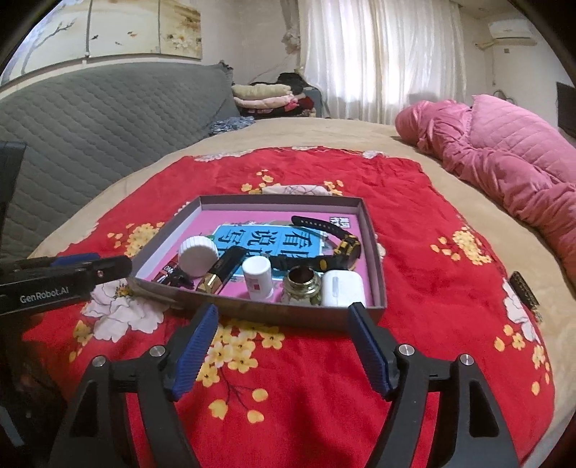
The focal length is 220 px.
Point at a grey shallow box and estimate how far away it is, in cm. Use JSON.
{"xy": [374, 252], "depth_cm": 24.7}
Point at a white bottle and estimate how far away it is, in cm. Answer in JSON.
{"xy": [257, 279], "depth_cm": 20.2}
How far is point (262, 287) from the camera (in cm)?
20.9
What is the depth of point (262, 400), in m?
0.15
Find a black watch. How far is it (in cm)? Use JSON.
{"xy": [346, 245], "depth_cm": 23.2}
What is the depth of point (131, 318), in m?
0.22
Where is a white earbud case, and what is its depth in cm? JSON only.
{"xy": [342, 288], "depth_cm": 21.0}
